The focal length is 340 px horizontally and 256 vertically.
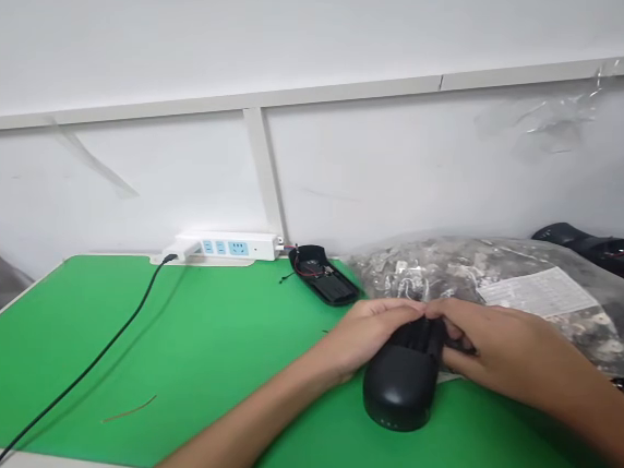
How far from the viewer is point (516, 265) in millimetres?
426

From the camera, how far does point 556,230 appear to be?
543 mm

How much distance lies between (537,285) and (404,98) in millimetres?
321

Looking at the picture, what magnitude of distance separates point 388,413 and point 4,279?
1002 mm

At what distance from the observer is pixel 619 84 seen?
0.385 metres

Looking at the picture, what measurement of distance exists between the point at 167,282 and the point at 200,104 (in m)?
0.365

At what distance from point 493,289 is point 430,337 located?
0.114 metres

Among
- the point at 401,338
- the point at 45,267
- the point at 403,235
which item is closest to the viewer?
the point at 401,338

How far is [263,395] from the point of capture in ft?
0.989

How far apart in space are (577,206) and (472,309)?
35.0 centimetres

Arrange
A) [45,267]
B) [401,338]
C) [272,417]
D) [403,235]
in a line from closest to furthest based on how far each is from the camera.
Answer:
[272,417] < [401,338] < [403,235] < [45,267]

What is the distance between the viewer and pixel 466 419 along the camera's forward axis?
346mm

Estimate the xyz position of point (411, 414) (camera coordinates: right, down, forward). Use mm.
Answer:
(81, 200, 303)

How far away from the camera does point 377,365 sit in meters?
0.331

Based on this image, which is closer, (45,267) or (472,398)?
(472,398)

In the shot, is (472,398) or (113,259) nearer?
(472,398)

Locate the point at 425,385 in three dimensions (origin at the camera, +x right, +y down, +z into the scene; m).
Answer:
(0.095, 0.173, 0.313)

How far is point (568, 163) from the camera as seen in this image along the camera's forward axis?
481mm

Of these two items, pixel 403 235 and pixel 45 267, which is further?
pixel 45 267

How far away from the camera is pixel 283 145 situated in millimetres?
482

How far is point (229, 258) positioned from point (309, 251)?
5.75 inches

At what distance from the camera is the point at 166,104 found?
42.4cm

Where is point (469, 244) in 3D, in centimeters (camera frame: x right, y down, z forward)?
(19.9, 1.6, 46.0)
